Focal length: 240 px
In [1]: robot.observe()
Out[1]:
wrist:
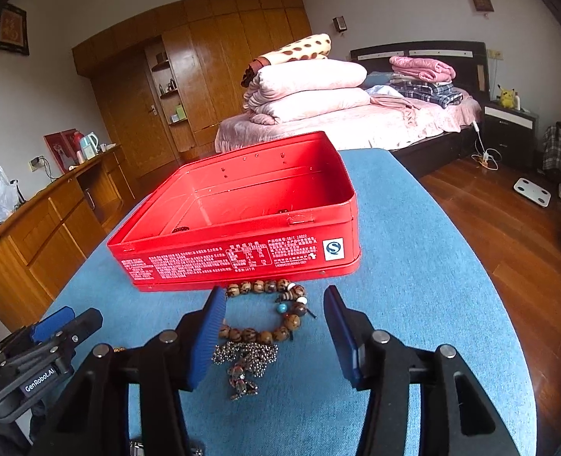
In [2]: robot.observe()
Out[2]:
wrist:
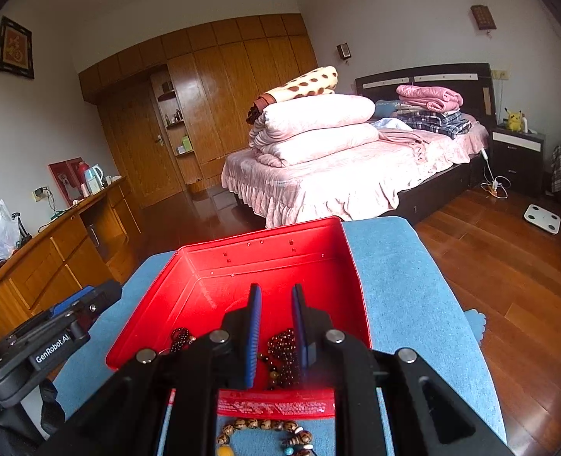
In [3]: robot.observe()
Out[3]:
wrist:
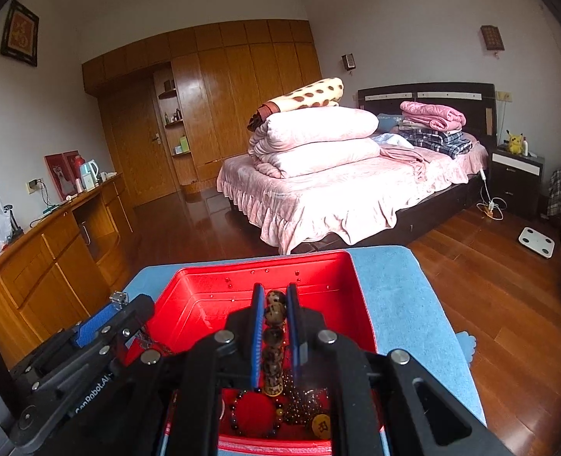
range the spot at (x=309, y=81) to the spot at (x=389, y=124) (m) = 1.9
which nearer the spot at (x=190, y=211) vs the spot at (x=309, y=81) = spot at (x=190, y=211)
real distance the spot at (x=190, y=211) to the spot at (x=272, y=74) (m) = 2.4
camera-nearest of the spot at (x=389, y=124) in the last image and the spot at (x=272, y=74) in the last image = spot at (x=389, y=124) in the last image
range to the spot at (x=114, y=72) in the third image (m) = 2.1
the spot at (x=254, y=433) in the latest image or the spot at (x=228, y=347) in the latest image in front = spot at (x=228, y=347) in the latest image
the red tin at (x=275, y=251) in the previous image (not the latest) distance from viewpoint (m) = 0.3
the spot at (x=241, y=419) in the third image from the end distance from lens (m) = 0.1
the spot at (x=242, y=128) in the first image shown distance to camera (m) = 1.5
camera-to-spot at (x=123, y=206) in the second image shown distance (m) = 1.9
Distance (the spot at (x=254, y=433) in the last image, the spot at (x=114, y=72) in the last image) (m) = 3.8
